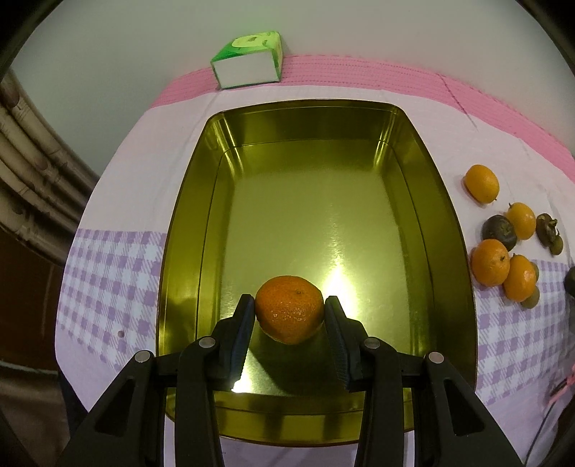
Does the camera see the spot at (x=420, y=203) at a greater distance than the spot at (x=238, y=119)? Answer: No
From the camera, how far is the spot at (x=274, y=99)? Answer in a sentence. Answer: In camera coordinates, the spot at (x=274, y=99) has a depth of 24.6 cm.
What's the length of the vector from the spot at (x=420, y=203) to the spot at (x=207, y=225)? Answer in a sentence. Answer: The distance of the spot at (x=420, y=203) from the spot at (x=207, y=225) is about 17.2 cm.
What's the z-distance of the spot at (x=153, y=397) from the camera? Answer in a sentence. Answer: The spot at (x=153, y=397) has a depth from the camera of 5.1 cm.
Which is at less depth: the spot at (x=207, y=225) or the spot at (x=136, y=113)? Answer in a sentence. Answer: Checking the spot at (x=207, y=225) against the spot at (x=136, y=113), the one with less depth is the spot at (x=207, y=225).
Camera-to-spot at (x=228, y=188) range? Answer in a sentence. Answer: In this image, the depth of the spot at (x=228, y=188) is roughly 18.8 cm.
